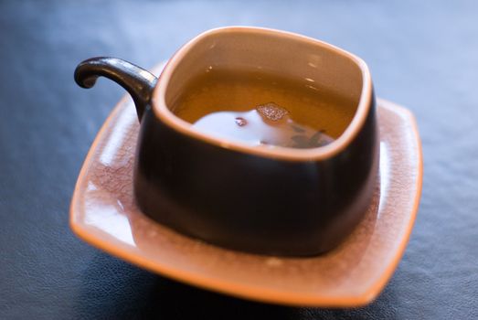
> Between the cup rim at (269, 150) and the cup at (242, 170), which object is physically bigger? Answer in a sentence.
That's the cup.
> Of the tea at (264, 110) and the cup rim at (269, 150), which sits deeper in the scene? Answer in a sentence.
That would be the tea.
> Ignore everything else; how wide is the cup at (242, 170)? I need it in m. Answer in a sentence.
That'd be about 0.082 m.
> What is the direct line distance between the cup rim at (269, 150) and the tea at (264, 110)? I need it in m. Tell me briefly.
Around 0.069 m, point to point.
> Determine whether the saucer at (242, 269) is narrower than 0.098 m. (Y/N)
N
